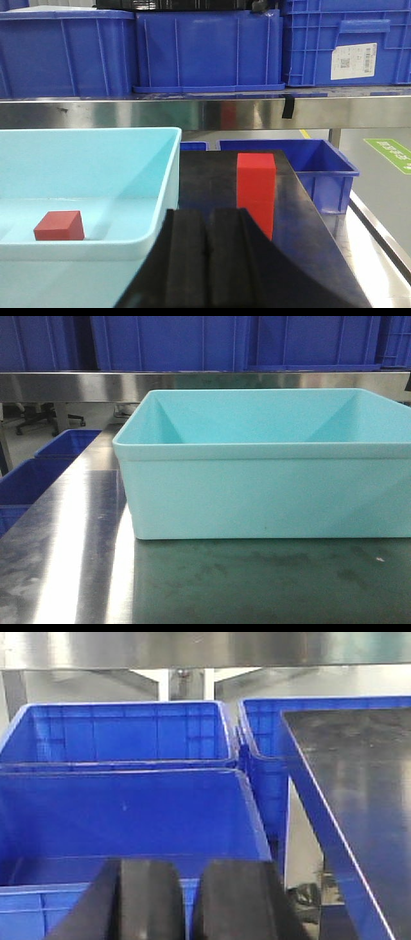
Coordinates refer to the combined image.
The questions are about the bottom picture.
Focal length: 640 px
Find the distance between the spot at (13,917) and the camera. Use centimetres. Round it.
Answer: Seen from the camera, the spot at (13,917) lies at a depth of 76 centimetres.
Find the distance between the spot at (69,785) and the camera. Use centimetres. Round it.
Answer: Seen from the camera, the spot at (69,785) lies at a depth of 101 centimetres.
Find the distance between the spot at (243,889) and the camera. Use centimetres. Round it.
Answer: Seen from the camera, the spot at (243,889) lies at a depth of 10 centimetres.
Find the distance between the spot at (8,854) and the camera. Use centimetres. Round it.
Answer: Seen from the camera, the spot at (8,854) lies at a depth of 103 centimetres.
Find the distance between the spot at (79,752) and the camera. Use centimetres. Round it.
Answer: Seen from the camera, the spot at (79,752) lies at a depth of 130 centimetres.
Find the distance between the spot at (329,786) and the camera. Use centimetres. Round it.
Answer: Seen from the camera, the spot at (329,786) lies at a depth of 47 centimetres.
